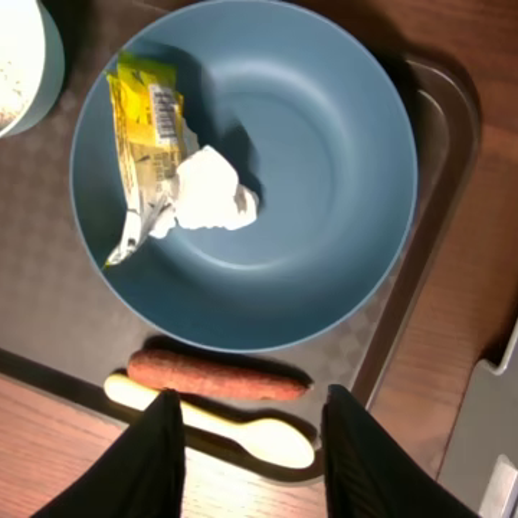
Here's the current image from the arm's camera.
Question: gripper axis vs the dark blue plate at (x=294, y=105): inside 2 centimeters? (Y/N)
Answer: N

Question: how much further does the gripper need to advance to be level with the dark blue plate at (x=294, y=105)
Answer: 0.240 meters

